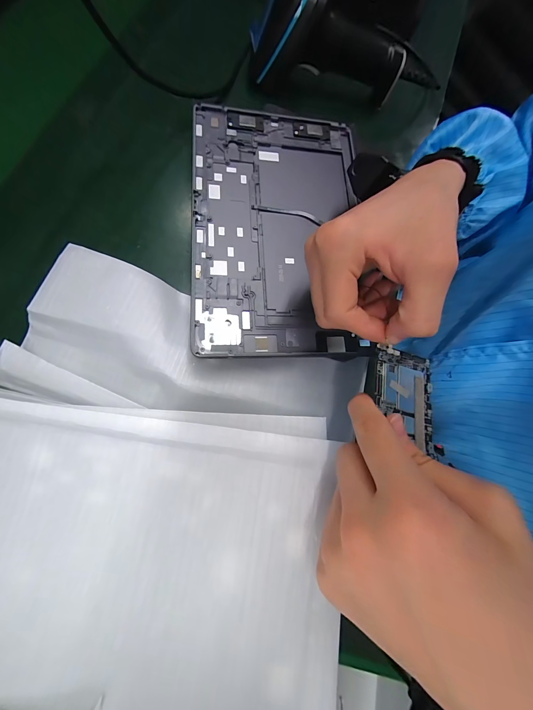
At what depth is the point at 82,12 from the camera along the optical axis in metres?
0.387

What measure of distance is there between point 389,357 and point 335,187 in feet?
0.651

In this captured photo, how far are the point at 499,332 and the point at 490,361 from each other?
22mm

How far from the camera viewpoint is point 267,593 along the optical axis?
0.183m

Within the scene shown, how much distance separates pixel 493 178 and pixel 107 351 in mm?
350

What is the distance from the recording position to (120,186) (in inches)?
10.31

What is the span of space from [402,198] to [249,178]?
0.527 feet

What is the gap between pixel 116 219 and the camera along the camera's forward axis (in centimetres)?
25.4

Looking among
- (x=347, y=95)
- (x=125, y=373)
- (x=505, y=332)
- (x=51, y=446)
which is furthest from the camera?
(x=347, y=95)

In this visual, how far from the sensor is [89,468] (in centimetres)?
17.3

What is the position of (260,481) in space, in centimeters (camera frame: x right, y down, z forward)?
(-0.5, 8.2, 19.0)

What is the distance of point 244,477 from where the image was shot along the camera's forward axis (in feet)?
0.618

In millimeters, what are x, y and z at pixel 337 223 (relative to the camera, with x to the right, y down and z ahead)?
(40, -77, 160)

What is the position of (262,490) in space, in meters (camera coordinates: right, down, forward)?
(-0.004, 0.088, 0.190)

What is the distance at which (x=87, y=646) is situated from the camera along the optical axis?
0.160 metres

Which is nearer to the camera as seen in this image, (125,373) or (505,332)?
(505,332)

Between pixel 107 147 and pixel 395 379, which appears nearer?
pixel 395 379

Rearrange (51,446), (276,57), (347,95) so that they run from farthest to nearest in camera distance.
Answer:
(347,95)
(276,57)
(51,446)

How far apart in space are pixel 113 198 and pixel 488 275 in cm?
33.5

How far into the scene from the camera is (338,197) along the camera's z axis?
28.5cm

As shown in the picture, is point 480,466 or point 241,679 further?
point 480,466

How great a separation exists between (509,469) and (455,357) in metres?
0.077

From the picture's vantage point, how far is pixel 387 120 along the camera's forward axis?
359mm
